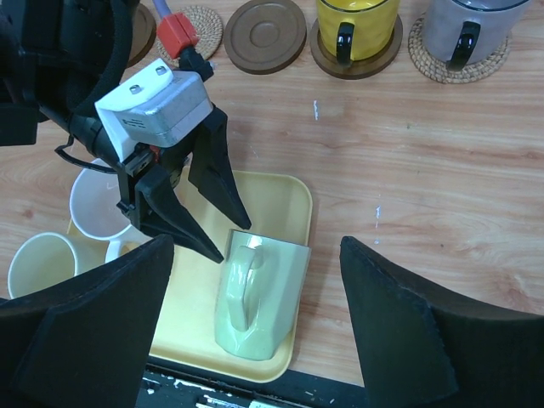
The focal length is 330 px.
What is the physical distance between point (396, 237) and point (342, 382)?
0.517ft

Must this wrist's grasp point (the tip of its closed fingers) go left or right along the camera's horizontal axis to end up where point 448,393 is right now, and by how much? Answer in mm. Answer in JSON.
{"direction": "right", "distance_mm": 42}

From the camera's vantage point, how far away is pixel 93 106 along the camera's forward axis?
9.09 inches

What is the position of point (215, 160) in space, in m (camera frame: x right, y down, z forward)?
(-0.044, -0.033, 0.267)

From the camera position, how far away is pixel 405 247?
0.34m

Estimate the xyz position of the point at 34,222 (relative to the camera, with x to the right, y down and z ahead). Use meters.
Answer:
(-0.325, 0.028, 0.452)

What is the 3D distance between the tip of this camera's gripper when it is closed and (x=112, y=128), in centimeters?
11.9

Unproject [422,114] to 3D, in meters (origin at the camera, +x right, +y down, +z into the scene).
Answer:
(0.173, -0.099, 0.371)

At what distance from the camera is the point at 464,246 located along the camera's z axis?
33.4 cm

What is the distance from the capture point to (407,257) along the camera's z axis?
343 millimetres

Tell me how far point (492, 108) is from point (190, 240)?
1.137ft

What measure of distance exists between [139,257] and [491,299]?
34.0cm

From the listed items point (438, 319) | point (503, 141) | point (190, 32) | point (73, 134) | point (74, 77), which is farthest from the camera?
point (503, 141)

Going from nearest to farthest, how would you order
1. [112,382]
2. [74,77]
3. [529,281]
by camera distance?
1. [112,382]
2. [74,77]
3. [529,281]

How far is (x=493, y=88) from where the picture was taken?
36.0 cm

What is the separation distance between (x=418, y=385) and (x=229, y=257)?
24.3 centimetres

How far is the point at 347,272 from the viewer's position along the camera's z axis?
0.453 ft

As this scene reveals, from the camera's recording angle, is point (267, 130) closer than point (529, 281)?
No

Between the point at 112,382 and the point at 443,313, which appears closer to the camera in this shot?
the point at 443,313

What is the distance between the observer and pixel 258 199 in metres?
0.39

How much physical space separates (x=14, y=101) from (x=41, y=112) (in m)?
0.02

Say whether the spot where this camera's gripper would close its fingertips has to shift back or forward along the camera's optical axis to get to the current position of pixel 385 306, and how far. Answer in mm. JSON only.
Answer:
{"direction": "back", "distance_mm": 56}

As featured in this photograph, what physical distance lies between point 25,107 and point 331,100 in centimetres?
30.4

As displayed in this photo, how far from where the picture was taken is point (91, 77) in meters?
0.23

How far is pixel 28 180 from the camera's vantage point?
469 mm

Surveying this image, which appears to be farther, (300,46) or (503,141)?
(300,46)

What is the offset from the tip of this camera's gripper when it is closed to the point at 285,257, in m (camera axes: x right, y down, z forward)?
(0.020, 0.030, 0.143)
